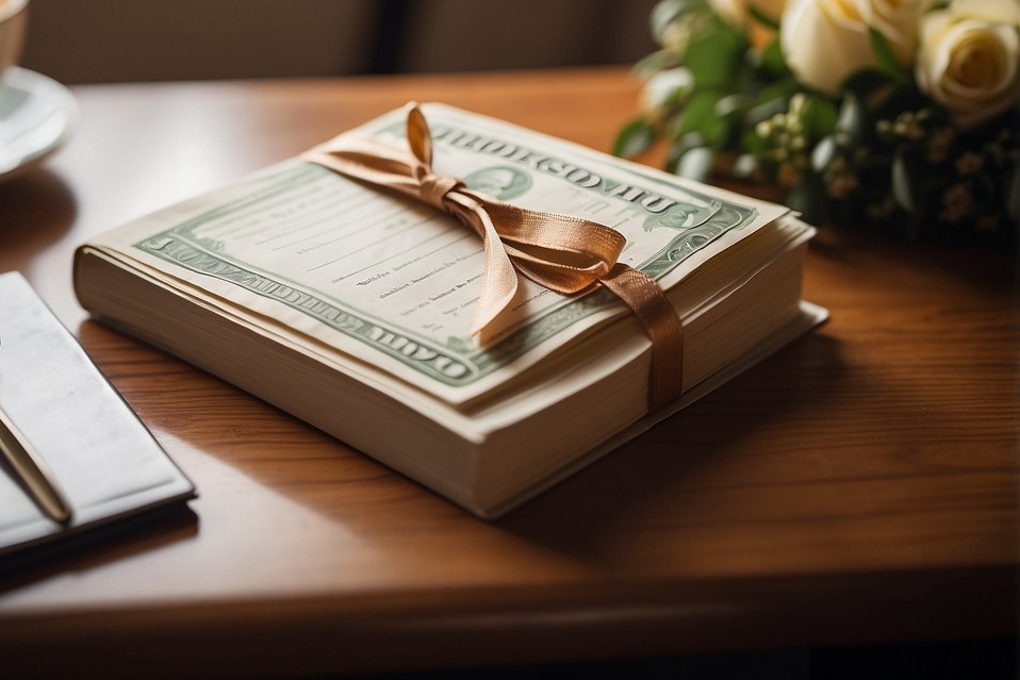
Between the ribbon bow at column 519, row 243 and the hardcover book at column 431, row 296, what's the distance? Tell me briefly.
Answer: It's about 4.0 centimetres.
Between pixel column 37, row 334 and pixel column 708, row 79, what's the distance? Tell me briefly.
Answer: It's about 32.1 centimetres.
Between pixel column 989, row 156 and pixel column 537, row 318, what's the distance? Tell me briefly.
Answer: It's about 23.9 centimetres.
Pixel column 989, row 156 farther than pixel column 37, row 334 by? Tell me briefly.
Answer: Close to 9.2 centimetres.
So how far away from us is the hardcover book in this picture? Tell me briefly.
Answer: Its depth is about 58.8 centimetres.
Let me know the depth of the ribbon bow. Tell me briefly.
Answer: I'd say 60.8 centimetres.
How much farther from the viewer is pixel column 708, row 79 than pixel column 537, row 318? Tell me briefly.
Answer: Looks like 20.9 centimetres.
